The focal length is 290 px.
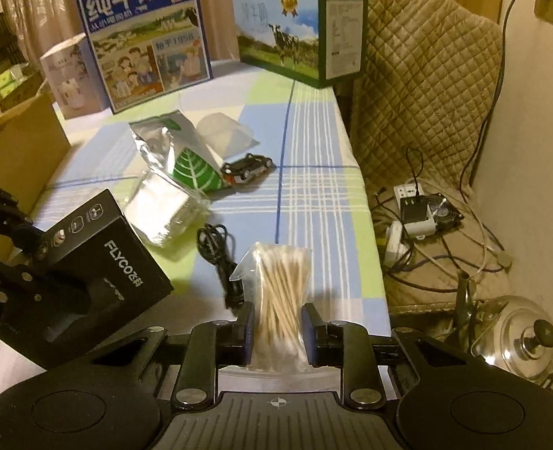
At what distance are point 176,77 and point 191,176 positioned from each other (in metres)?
0.348

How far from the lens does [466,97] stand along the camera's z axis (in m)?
0.600

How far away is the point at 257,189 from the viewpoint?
1.078ft

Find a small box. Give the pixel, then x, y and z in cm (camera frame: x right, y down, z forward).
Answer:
(70,79), at (-44.8, -32.4, 47.8)

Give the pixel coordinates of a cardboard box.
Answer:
(12, 150)

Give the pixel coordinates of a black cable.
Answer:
(215, 250)

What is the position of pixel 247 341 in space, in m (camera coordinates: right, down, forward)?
(-0.010, 0.038, 0.092)

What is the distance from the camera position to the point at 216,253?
259 mm

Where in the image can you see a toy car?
[248,168]

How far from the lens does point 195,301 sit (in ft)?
0.788

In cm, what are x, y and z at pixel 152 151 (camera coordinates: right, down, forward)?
(-16.2, -9.8, 36.0)

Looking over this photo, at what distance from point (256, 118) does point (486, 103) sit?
624 millimetres

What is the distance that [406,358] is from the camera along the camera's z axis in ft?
0.229

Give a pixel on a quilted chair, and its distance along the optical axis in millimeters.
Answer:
(426, 95), 623 millimeters

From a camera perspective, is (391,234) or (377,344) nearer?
(377,344)

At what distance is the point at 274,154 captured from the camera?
0.371 meters

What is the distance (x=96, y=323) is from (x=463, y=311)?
1.627ft

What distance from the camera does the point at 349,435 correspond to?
1.73 inches

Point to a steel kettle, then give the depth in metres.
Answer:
(518, 338), 0.314 metres

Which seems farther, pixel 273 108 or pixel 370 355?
pixel 273 108

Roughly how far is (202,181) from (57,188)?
0.900 feet

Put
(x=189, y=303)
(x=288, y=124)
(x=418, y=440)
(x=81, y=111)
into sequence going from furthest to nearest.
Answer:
1. (x=81, y=111)
2. (x=288, y=124)
3. (x=189, y=303)
4. (x=418, y=440)

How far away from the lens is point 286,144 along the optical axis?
0.385 meters
